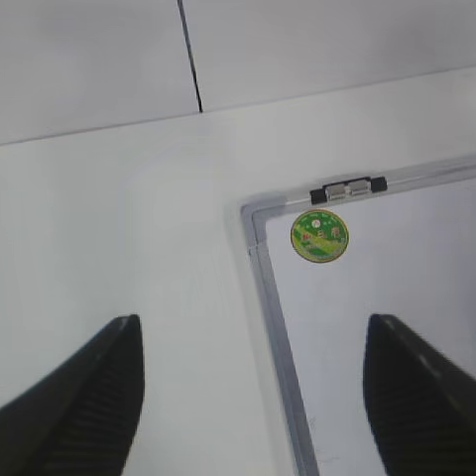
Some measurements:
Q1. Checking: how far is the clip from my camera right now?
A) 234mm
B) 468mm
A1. B)

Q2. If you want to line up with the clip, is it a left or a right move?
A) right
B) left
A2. A)

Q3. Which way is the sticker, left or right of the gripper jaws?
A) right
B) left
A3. A)

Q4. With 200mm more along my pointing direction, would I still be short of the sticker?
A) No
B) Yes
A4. B)

